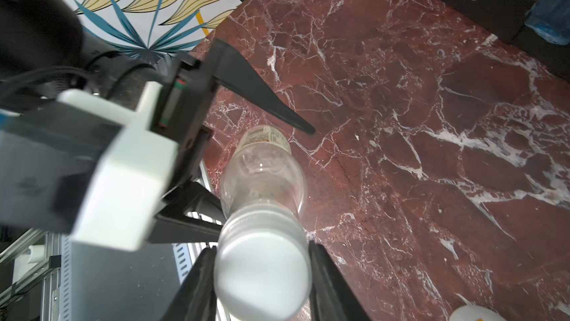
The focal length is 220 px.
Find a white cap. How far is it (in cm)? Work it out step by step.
Position in the image: (263, 265)
Edge pixels: (215, 265), (310, 265)
Span in the image = 310 - 215 = 95 px
Real span ≈ 3.6 cm
Distance = focal length * real span / span in the image = 220 * 3.6 / 95 = 8.3 cm
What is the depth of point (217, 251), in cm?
8.8
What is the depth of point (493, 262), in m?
0.28
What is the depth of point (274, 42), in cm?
53.4
